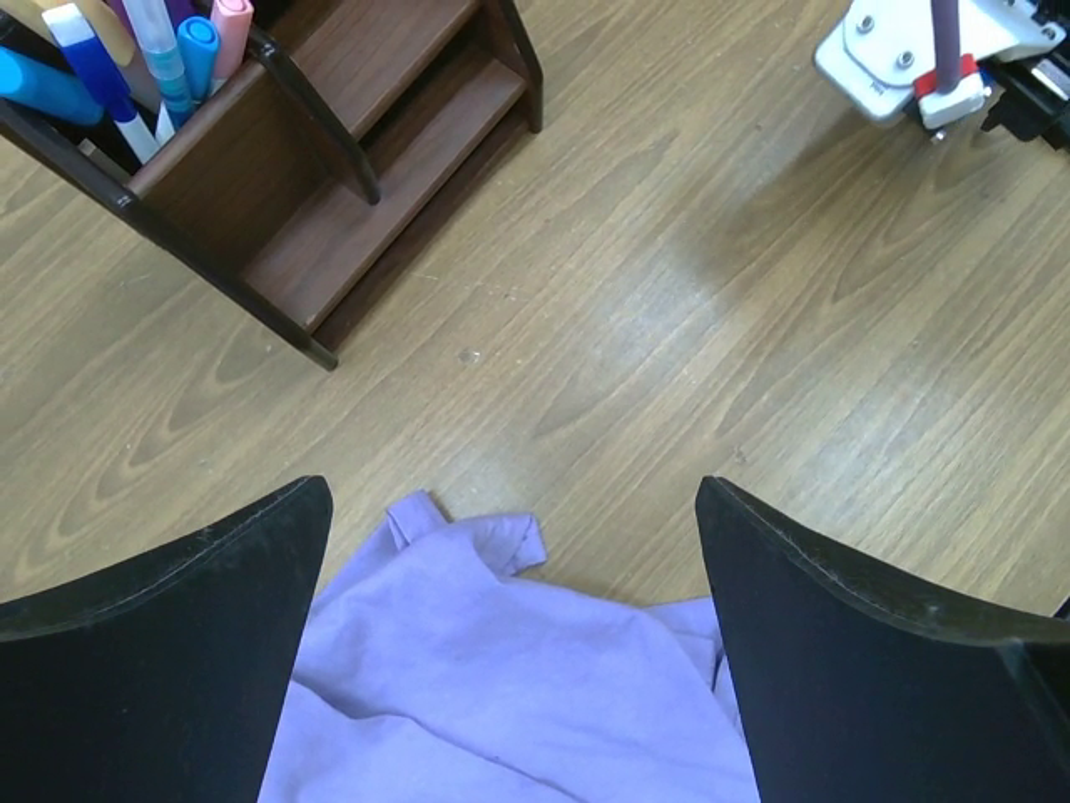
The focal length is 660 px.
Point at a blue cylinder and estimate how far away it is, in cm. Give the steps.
Pixel: (30, 82)
Endpoints: (40, 108), (55, 71)
Size in pixels = √((55 - 40)² + (108 - 71)²) = 40 px
True size ≈ 1.4 cm
Depth = focal length · true size / size in pixels = 660 · 1.4 / 40 = 23.1 cm
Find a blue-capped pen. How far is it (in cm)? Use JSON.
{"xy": [198, 37], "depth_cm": 22.1}
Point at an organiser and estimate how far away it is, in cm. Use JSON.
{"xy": [303, 171], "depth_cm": 30.6}
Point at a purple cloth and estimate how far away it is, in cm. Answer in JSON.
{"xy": [462, 681], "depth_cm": 30.8}
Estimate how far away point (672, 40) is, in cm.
38.5
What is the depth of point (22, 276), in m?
0.367
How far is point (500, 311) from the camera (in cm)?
35.7
